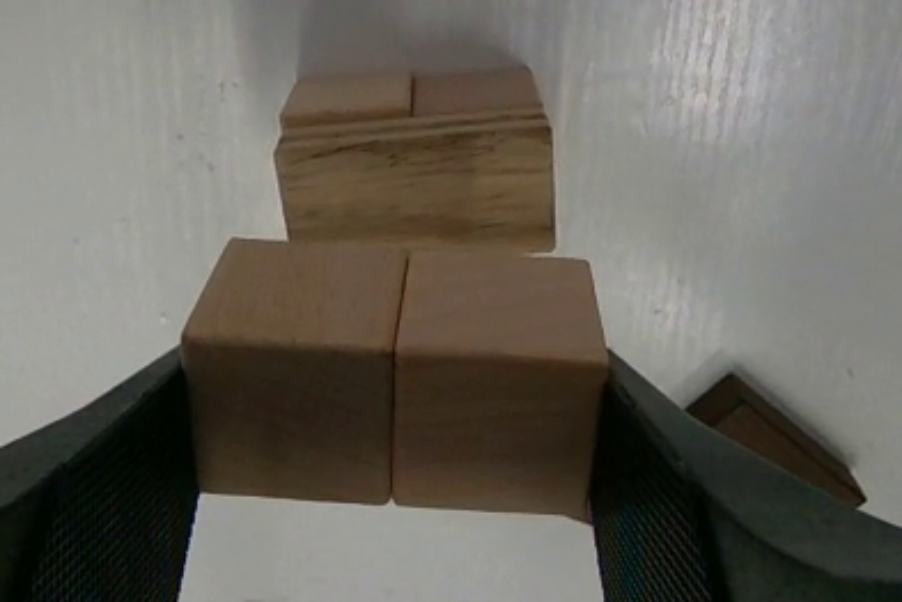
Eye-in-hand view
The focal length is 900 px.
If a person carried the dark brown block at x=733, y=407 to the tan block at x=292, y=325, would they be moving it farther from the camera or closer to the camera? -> closer
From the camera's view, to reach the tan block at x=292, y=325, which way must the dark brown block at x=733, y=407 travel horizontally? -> left
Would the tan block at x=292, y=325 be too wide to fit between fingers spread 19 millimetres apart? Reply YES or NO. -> YES
